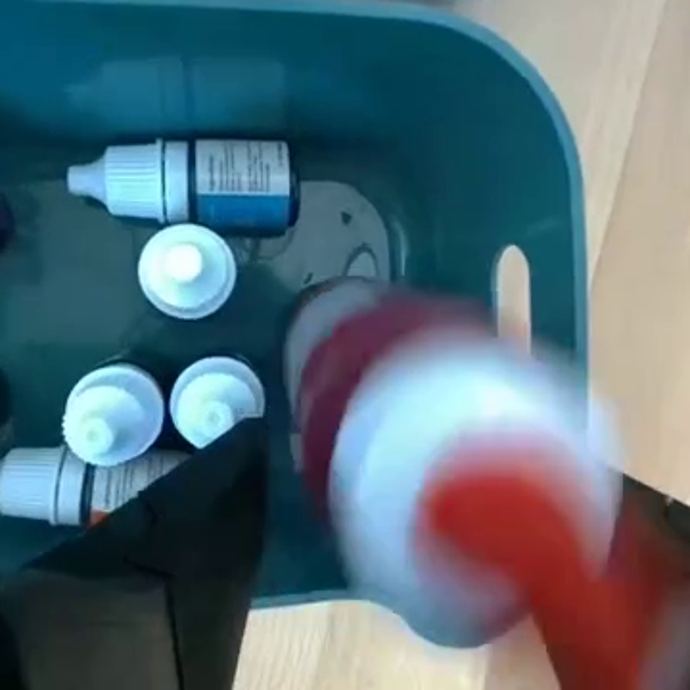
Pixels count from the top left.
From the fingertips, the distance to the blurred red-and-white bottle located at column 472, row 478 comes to 2 inches.
